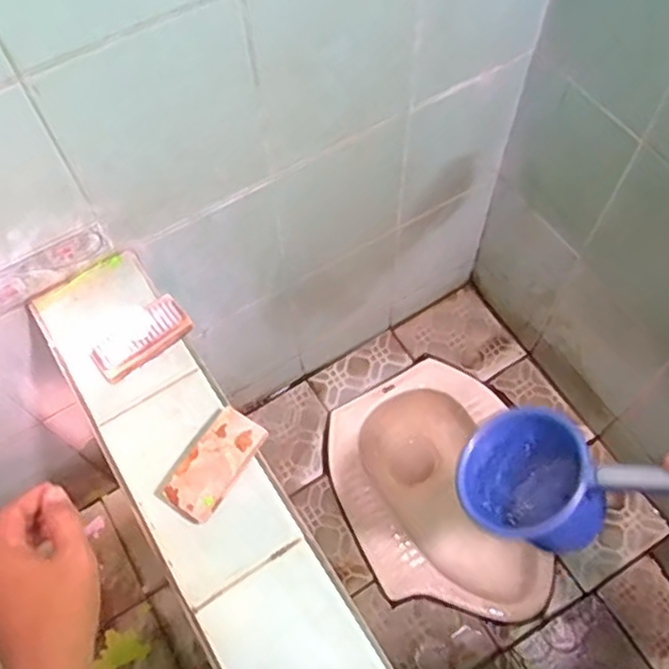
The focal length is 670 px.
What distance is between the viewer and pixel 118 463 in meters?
0.652

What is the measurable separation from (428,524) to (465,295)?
0.488 meters

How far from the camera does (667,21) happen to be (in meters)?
0.719

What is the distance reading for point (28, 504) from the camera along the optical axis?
49.1 centimetres

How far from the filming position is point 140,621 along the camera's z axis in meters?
1.202

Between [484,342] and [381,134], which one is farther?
[484,342]

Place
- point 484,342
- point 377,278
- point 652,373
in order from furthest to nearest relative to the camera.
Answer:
point 484,342 > point 377,278 > point 652,373

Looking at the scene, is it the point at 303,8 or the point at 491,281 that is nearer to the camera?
the point at 303,8

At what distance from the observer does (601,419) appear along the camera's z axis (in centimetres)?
125.9

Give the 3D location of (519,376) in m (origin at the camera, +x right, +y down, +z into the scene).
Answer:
(0.377, 0.085, 1.366)

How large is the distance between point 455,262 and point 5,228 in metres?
0.899

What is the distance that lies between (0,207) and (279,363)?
0.725 metres

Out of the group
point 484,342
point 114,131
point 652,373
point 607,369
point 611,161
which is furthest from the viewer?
point 484,342

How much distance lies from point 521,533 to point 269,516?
28.3 cm

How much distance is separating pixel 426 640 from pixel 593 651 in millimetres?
371

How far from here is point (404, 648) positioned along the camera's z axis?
1.141m

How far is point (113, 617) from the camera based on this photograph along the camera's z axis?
1.200 meters

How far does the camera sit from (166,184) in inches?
29.24

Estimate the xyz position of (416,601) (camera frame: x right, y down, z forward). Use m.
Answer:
(0.143, 0.466, 1.166)

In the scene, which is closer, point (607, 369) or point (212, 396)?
point (212, 396)

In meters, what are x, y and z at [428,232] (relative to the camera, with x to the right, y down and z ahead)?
(0.174, -0.188, 1.230)

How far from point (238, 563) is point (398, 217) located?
656 mm

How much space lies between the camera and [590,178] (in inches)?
37.45
